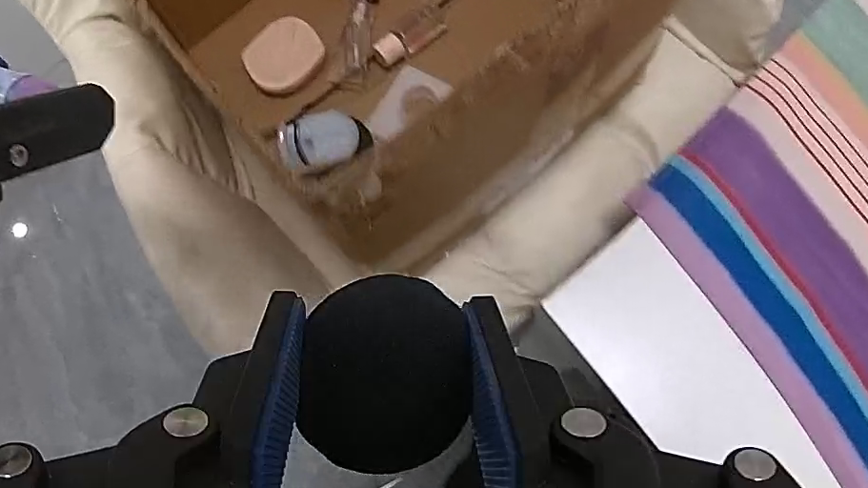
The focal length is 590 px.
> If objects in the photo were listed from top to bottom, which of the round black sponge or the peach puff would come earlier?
the peach puff
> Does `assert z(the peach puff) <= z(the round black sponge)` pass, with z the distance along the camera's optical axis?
no
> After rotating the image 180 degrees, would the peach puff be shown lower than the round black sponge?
yes
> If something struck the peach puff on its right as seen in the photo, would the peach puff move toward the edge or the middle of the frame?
the edge
